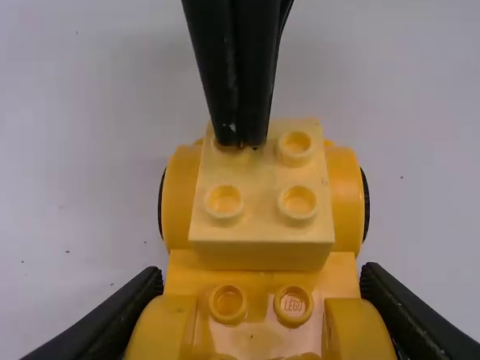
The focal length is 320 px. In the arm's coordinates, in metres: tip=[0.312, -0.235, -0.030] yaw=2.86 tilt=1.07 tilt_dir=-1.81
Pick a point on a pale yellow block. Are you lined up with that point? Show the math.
Pale yellow block: at (261, 232)
Spot straight below the gripper: (261, 283)
Gap right in the image ≈ 0.002 m
Gap up in the image ≈ 0.001 m
Image right, in the arm's axes = (cos(yaw), sin(yaw)) = (cos(2.86), sin(2.86)) = (-0.961, 0.278)
Image up, in the arm's axes = (-sin(yaw), cos(yaw)) = (-0.278, -0.961)
Move = gap right × image right + gap up × image up = 0.002 × (-0.961, 0.278) + 0.001 × (-0.278, -0.961) = (-0.002, 0.000) m
Goal = tip + move = (0.312, -0.235) + (-0.002, 0.000) = (0.310, -0.235) m
Distance to move = √((-0.002)² + 0.000²) = 0.002 m
Lined up (within 0.02 m)? 0.002 < 0.02, so yes
